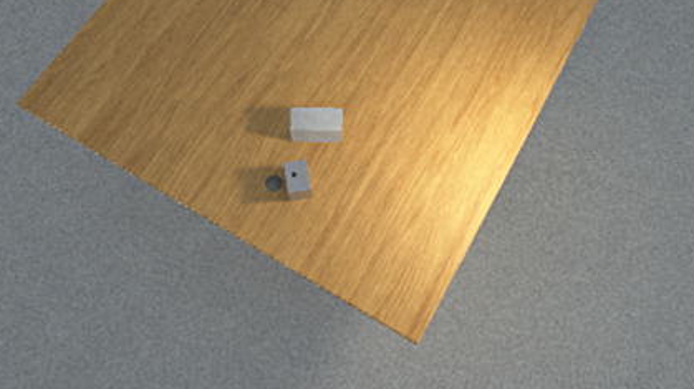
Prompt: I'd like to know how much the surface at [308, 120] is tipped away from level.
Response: 0°

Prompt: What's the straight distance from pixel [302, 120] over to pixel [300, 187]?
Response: 16.1 centimetres

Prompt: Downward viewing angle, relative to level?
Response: 72°

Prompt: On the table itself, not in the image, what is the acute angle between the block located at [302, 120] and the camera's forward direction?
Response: 86°

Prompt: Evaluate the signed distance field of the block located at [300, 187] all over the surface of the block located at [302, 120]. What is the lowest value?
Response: 6.8 centimetres

